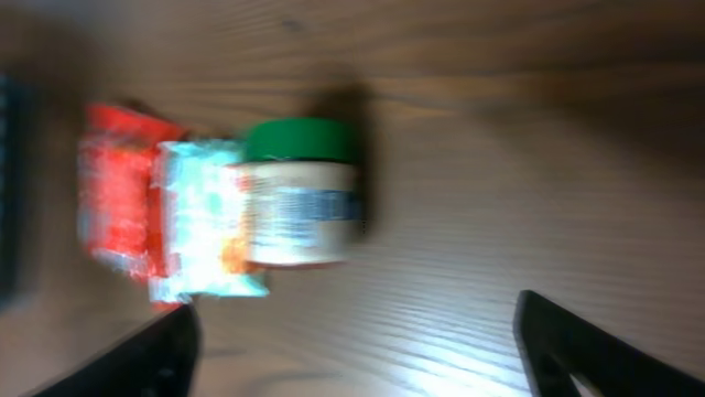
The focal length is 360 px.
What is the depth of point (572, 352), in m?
0.07
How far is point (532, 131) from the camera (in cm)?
19.3
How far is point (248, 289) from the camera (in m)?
0.28
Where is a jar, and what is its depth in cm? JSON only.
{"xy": [300, 149], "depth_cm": 20.0}
